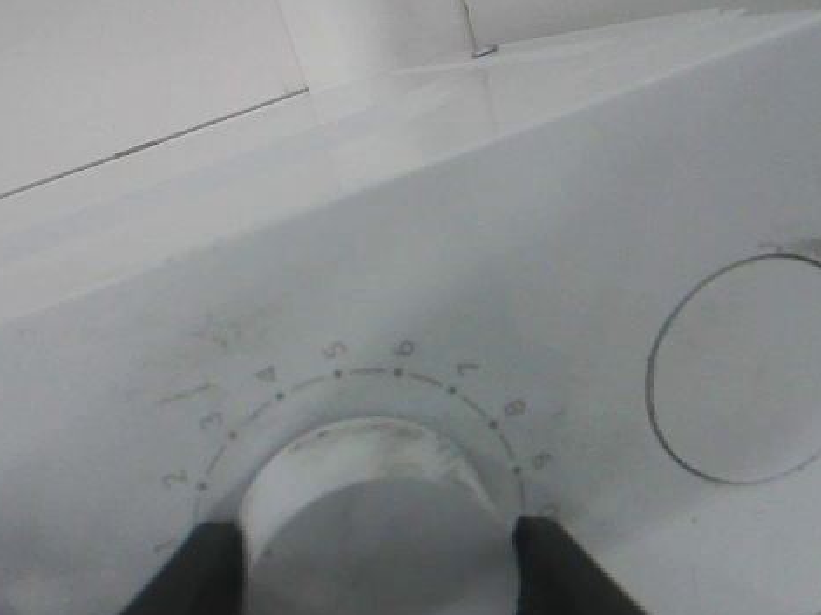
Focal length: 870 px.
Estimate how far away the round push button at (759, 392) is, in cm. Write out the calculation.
Actual span ≈ 3.6 cm
Endpoints: (759, 256), (759, 483)
Span in pixels = 483 - 256 = 227 px
Depth = focal length * actual span / span in pixels = 870 * 3.6 / 227 = 13.8 cm
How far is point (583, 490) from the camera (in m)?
0.13
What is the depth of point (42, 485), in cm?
11.7
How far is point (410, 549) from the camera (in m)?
0.11
